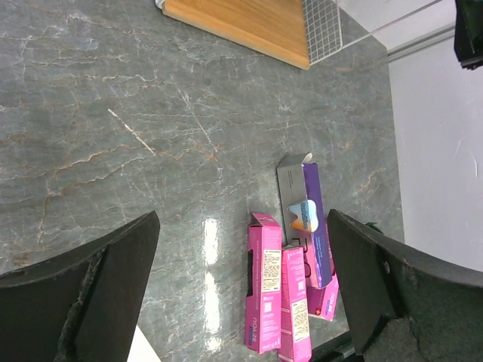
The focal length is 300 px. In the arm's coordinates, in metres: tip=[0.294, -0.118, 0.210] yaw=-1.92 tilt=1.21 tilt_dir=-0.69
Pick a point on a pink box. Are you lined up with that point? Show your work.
Pink box: pixel (296, 350)
Where the gripper would land if it went straight down: (113, 231)
Gap right in the image ≈ 0.248 m
Gap up in the image ≈ -0.161 m
Image right, in the arm's axes = (cos(yaw), sin(yaw)) = (cos(-1.92), sin(-1.92)) = (-0.342, -0.940)
Image up, in the arm's axes = (-sin(yaw), cos(yaw)) = (0.940, -0.342)
Move = gap right × image right + gap up × image up = 0.248 × (-0.342, -0.940) + (-0.161) × (0.940, -0.342) = (-0.236, -0.178) m
New position = tip + move = (0.294, -0.118) + (-0.236, -0.178) = (0.058, -0.296) m
Distance to move = √((-0.236)² + (-0.178)²) = 0.296 m
Lined up (within 0.02 m)? 0.296 ≥ 0.02, so no
